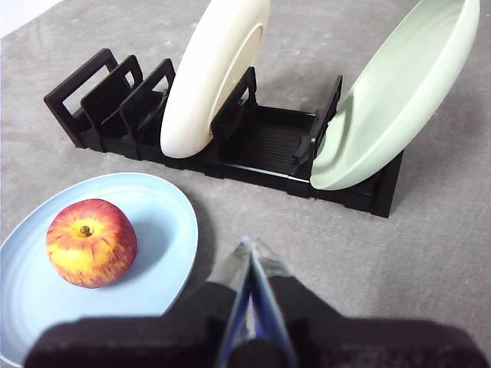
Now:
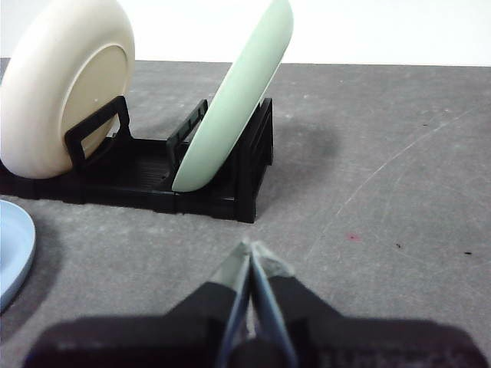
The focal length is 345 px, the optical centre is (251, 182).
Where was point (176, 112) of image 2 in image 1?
[293, 62]
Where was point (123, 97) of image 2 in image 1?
[253, 68]
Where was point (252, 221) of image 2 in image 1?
[386, 216]
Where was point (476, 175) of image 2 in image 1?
out of view
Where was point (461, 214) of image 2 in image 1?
out of view
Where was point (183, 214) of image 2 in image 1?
[315, 199]
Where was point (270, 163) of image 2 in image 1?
hidden
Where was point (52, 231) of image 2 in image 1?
[202, 207]
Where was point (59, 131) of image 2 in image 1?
[209, 123]
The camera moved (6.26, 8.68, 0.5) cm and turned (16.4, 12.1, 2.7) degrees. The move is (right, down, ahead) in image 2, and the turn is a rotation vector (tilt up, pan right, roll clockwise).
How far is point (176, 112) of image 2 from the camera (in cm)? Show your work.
Same point in image 1: (293, 62)
Lens distortion: small
Corrected for the turn = (293, 62) rotated by (-16.4, -12.1, -2.7) degrees = (216, 166)
Disparity in y = 166 - 112 = 54 px
Pixels from centre = 166 - 182 = -16 px
Depth = (focal length × move down - pixels from centre × move ahead) / disparity = (345 × 8.68 - (-16) × 0.5) / 54 = (2994.6 - (-8)) / 54 = 3002.6 / 54 = 55.6 cm
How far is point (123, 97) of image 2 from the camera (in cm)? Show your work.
Same point in image 1: (253, 68)
Lens distortion: small
Corrected for the turn = (253, 68) rotated by (-16.4, -12.1, -2.7) degrees = (177, 171)
Disparity in y = 171 - 97 = 74 px
Pixels from centre = 171 - 182 = -11 px
Depth = (focal length × move down - pixels from centre × move ahead) / disparity = (345 × 8.68 - (-11) × 0.5) / 74 = (2994.6 - (-5.5)) / 74 = 3000.1 / 74 = 40.5 cm
